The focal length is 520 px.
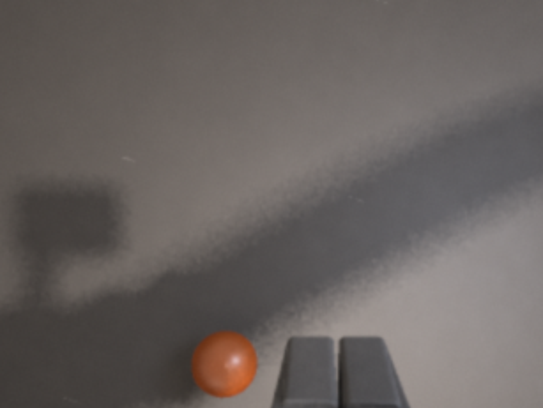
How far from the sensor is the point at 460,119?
41.4 cm

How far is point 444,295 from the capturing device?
38.0 centimetres

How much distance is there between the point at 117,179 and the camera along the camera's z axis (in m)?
0.39

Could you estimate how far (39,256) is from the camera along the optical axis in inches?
14.78

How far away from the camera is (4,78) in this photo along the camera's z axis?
1.328 ft
